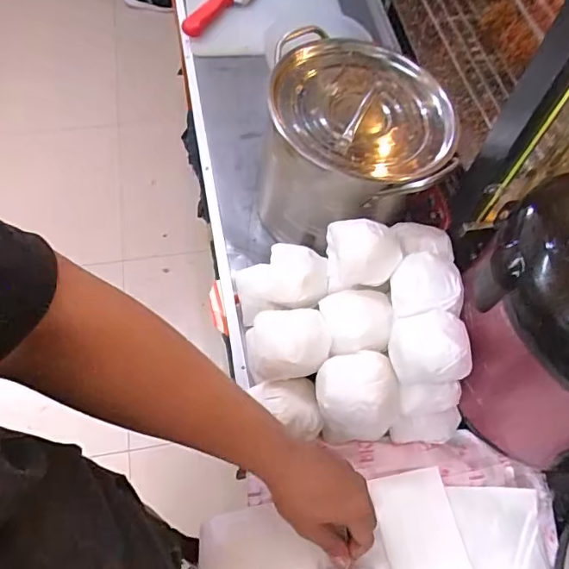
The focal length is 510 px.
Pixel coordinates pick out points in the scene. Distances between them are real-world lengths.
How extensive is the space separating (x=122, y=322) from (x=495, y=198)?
419 mm

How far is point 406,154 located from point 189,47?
47.0cm

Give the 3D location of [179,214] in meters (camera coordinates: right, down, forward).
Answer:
(-0.330, -0.221, 1.605)

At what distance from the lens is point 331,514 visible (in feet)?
1.45

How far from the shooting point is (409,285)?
0.53 metres

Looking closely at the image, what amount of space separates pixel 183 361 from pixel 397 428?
28.4 cm

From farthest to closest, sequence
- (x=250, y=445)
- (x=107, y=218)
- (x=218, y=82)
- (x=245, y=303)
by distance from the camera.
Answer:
(x=107, y=218)
(x=218, y=82)
(x=245, y=303)
(x=250, y=445)

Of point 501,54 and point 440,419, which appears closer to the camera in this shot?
point 440,419

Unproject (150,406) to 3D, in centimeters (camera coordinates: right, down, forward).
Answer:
(-10.2, 9.3, 39.0)

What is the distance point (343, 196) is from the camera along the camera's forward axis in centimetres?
57.5

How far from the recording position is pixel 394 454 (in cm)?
55.8

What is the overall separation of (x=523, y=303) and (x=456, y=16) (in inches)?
19.50

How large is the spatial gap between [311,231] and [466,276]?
19.4 cm

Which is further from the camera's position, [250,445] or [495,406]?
[495,406]

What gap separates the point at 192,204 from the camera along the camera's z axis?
158.2cm

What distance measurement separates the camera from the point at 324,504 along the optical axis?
0.44 meters

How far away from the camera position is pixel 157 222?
1.64 m

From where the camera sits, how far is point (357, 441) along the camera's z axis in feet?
1.81

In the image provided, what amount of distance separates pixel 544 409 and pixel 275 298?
307mm

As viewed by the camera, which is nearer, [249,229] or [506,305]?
[506,305]

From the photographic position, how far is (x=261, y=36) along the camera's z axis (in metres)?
0.84

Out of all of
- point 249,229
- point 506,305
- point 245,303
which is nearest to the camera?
point 506,305

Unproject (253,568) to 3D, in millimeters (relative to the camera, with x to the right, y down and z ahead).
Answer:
(-30, 272, 488)
